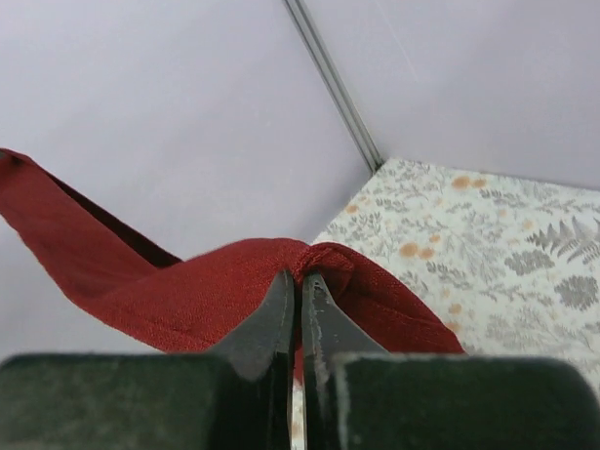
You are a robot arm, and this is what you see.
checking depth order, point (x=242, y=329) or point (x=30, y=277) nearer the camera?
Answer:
Point (x=242, y=329) is in front.
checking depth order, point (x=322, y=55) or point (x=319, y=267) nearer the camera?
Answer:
Point (x=319, y=267) is in front.
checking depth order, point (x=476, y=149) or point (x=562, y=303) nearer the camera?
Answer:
Point (x=562, y=303) is in front.
